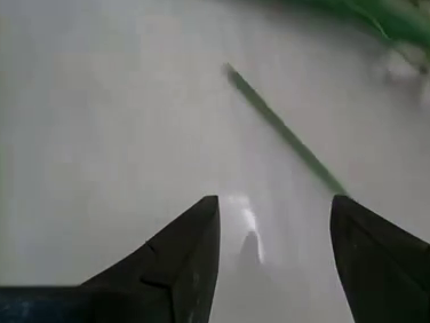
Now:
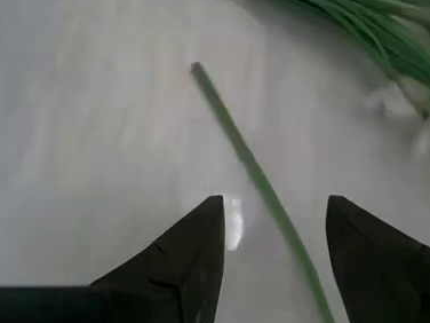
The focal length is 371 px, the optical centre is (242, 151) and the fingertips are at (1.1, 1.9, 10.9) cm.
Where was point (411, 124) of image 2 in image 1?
[413, 81]
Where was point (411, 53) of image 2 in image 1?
[401, 22]
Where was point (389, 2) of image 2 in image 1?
out of view
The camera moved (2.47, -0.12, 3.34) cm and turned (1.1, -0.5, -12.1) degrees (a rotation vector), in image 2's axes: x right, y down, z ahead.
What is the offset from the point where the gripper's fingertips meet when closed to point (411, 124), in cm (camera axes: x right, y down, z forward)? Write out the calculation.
Same point in image 1: (413, 81)
Lens distortion: small
Corrected for the turn = (413, 81) rotated by (-1.1, 0.5, 12.1) degrees = (427, 126)
Shift in x = 427 − 411 = 16 px
Pixels from centre = 427 − 242 = 185 px
Depth = (focal length × move right − pixels from centre × move ahead) ÷ shift = (371 × 2.47 − 185 × 3.34) ÷ 16 = (916.37 − 617.9) ÷ 16 = 298.47 ÷ 16 = 18.7 cm
Right of the camera = (x − centre x) × depth ÷ focal length = (411 − 242) × 18.7 ÷ 371 = 8.5 cm
Down from the camera = (y − centre y) × depth ÷ focal length = (124 − 151) × 18.7 ÷ 371 = -1.4 cm
From the fingertips = (right, down, depth) − fingertips = (8.5, -1.4, 18.7) − (1.1, 1.9, 10.9) = (7.4, -3.3, 7.8) cm
Between the fingers? no
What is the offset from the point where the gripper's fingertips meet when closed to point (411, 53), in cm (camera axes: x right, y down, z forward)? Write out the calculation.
Same point in image 1: (401, 22)
Lens distortion: small, but the parallax is too slight for a reliable depth
Estimated depth ≈ 16.9 cm
Right of the camera = (x − centre x) × depth ÷ focal length = (411 − 242) × 16.9 ÷ 371 = 7.7 cm
Down from the camera = (y − centre y) × depth ÷ focal length = (53 − 151) × 16.9 ÷ 371 = -4.5 cm
From the fingertips = (right, down, depth) − fingertips = (7.7, -4.5, 16.9) − (1.1, 1.9, 10.9) = (6.6, -6.4, 6.0) cm
Between the fingers? no
